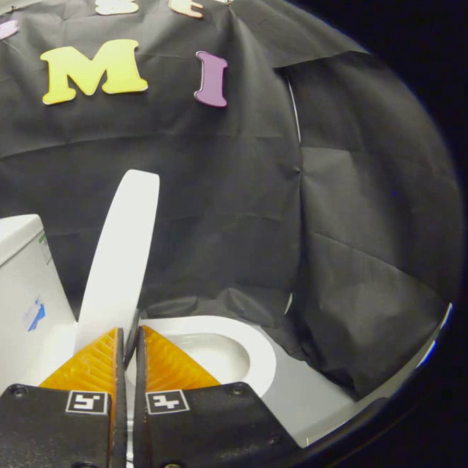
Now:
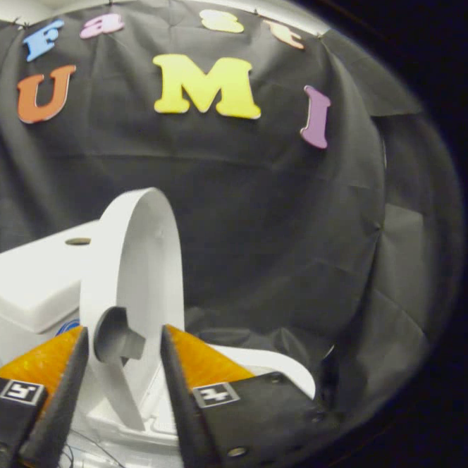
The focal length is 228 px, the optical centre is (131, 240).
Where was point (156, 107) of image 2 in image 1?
[45, 100]
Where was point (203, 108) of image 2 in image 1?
[89, 92]
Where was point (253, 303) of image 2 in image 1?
[189, 270]
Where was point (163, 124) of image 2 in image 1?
[53, 115]
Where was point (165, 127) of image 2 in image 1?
[56, 117]
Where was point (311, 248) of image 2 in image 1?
[232, 205]
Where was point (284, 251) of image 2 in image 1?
[203, 213]
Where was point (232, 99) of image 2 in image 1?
[118, 77]
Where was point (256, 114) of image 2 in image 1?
[143, 86]
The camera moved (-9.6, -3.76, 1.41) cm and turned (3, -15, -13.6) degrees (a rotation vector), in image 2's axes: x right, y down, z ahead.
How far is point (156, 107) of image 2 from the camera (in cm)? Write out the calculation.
In image 1: (45, 100)
Lens distortion: too large to triangulate
Estimated depth ~ 71.8 cm
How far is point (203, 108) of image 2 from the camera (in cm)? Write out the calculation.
In image 1: (89, 92)
Lens distortion: too large to triangulate
Estimated depth ~ 67.0 cm
